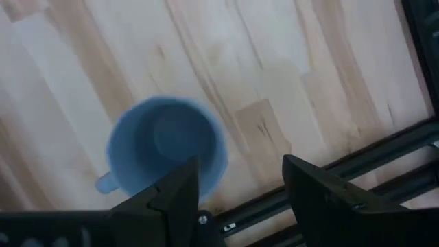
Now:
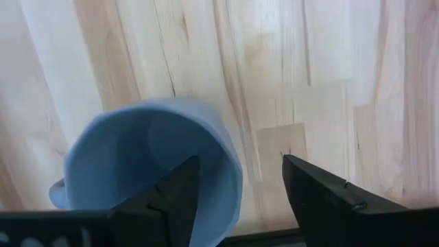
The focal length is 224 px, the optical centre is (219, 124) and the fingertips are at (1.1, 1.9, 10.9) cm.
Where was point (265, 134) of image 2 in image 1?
[241, 114]
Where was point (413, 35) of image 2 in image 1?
[323, 18]
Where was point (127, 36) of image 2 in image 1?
[120, 69]
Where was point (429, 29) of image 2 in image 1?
[332, 11]
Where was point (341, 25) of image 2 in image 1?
[270, 22]
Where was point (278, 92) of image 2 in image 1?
[241, 80]
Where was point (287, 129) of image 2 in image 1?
[256, 106]
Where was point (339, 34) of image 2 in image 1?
[272, 28]
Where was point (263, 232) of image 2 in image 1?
[263, 195]
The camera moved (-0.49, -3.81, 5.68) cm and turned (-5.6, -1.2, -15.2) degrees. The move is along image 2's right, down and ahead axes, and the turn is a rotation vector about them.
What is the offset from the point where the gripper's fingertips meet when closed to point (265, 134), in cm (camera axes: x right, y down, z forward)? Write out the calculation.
Same point in image 1: (241, 114)
Lens distortion: small
Corrected for the turn = (241, 114) rotated by (5.6, 1.2, 15.2) degrees = (251, 99)
Parallax in y = 99 − 134 = -35 px
Pixels from centre = 99 − 124 = -25 px
Depth = (focal length × move down − pixels from centre × move ahead) ÷ parallax = (224 × (-3.81) − (-25) × 5.68) ÷ (-35) = (-853.44 − (-142)) ÷ (-35) = -711.44 ÷ (-35) = 20.3 cm
Right of the camera = (x − centre x) × depth ÷ focal length = (265 − 219) × 20.3 ÷ 224 = 4.2 cm
Down from the camera = (y − centre y) × depth ÷ focal length = (134 − 124) × 20.3 ÷ 224 = 0.9 cm
Offset = (right, down, depth) − fingertips = (4.2, 0.9, 20.3) − (1.1, 1.9, 10.9) = (3.1, -1.0, 9.4) cm
Between the fingers? no
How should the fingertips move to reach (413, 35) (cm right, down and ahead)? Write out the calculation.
Same point in image 1: (323, 18)
Lens distortion: small
Corrected for the turn = (323, 18) rotated by (5.6, 1.2, 15.2) degrees = (362, 23)
Parallax in x = 362 − 413 = -51 px
Pixels from centre = 362 − 219 = 143 px
Depth = (focal length × move right − pixels from centre × move ahead) ÷ parallax = (224 × (-0.49) − 143 × 5.68) ÷ (-51) = (-109.76 − 812.24) ÷ (-51) = -922 ÷ (-51) = 18.1 cm
Right of the camera ≈ 15.8 cm
Down from the camera ≈ -7.3 cm
Offset = (right, down, depth) − fingertips = (15.8, -7.3, 18.1) − (1.1, 1.9, 10.9) = (14.7, -9.2, 7.2) cm
Between the fingers? no
